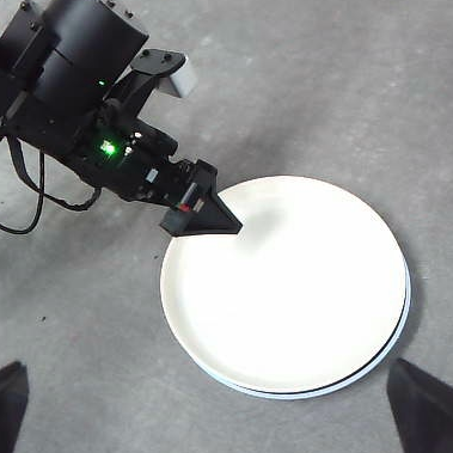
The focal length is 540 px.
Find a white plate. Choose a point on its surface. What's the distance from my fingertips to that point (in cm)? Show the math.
Where the fingertips would meet: pixel (212, 377), depth ≈ 12.3 cm
White plate: pixel (289, 306), depth ≈ 46.4 cm
Ahead = object depth − fingertip depth = 46.4 − 12.3 = 34.1 cm
Right of the fingertips ≈ 7.0 cm
Down from the fingertips ≈ 2.1 cm
Total distance = √(ahead² + right² + down²) = √(34.1² + 7.0² + 2.1²) = 34.9 cm
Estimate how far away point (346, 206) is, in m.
0.49
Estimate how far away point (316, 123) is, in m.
0.59
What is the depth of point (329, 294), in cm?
46.2
